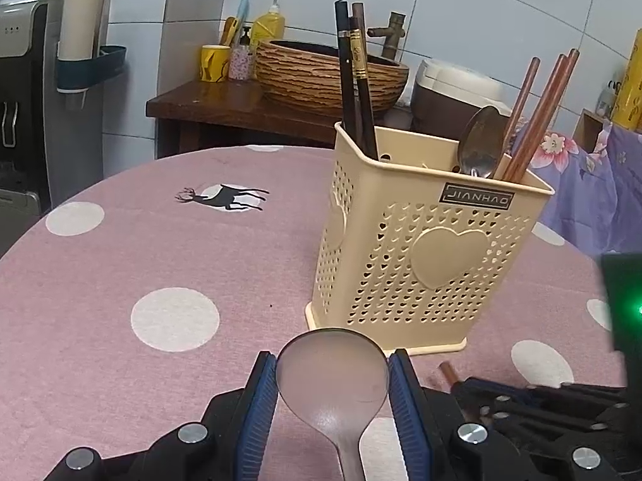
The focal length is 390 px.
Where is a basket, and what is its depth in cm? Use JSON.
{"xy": [418, 238], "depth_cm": 22.3}
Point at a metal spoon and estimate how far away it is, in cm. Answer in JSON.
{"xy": [481, 147], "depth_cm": 25.7}
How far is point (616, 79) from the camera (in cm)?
102.5
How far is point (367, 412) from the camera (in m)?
0.114
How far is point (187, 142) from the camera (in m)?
0.830
